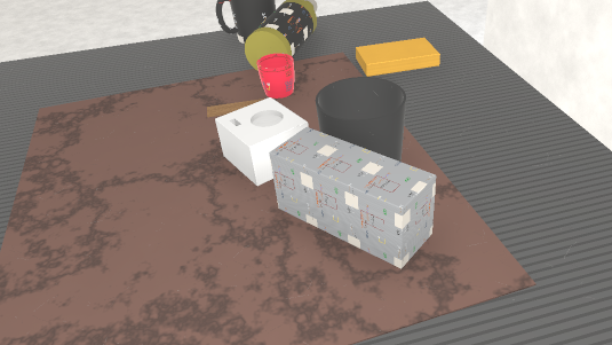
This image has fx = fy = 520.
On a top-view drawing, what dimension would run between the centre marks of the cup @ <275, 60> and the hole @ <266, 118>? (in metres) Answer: Approximately 0.16 m.
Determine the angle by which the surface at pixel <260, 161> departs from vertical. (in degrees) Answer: Approximately 0 degrees.
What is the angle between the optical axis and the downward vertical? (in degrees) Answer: Approximately 54 degrees.
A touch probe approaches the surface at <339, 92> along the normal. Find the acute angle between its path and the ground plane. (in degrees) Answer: Approximately 2 degrees.
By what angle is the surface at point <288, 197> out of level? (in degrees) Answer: Approximately 90 degrees.
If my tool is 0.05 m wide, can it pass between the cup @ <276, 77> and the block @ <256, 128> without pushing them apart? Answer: Yep.
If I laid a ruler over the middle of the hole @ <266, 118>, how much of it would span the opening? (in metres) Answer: Approximately 0.04 m.
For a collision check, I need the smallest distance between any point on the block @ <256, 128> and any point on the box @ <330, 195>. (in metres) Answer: Approximately 0.03 m.
